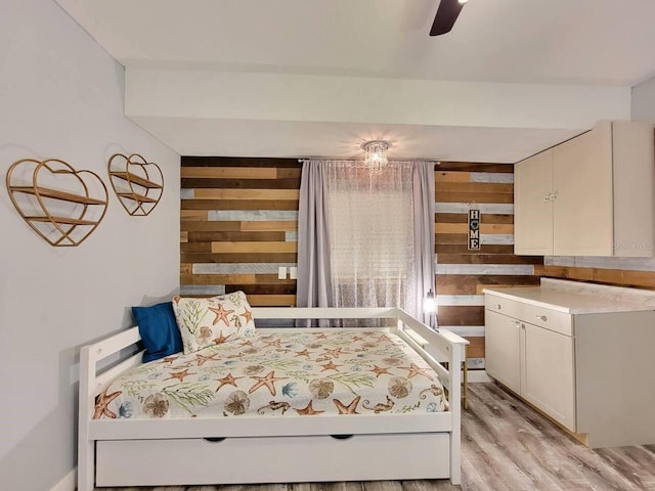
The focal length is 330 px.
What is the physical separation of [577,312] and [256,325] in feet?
8.12

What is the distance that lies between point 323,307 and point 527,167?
2.28 m

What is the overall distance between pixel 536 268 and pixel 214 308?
304 cm

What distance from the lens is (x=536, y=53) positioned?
6.30 ft

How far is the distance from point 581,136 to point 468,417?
228cm

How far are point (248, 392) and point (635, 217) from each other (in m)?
2.73

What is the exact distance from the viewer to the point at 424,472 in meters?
1.84

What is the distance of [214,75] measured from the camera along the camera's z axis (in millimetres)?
2125

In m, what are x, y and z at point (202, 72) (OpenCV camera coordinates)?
(-0.80, -1.10, 2.12)

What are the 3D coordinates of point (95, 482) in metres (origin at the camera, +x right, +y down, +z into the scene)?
(-1.23, 1.26, 1.78)

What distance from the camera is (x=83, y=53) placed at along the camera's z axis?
175 centimetres

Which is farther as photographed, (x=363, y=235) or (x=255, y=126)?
(x=363, y=235)

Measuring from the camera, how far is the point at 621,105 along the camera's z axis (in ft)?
7.56

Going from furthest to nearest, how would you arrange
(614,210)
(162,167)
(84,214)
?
1. (162,167)
2. (614,210)
3. (84,214)

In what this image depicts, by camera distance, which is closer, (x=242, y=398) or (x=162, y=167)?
(x=242, y=398)

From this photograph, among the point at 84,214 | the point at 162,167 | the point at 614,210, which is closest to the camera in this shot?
the point at 84,214

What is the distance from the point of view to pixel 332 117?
7.19ft

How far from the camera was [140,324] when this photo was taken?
2.16 meters

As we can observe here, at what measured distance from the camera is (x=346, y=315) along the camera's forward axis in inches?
116

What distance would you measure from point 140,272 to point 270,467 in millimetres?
1544

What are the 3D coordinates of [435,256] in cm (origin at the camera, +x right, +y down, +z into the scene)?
(104, 10, 322)

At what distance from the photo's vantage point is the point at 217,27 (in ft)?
5.59

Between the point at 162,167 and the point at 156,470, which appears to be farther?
the point at 162,167
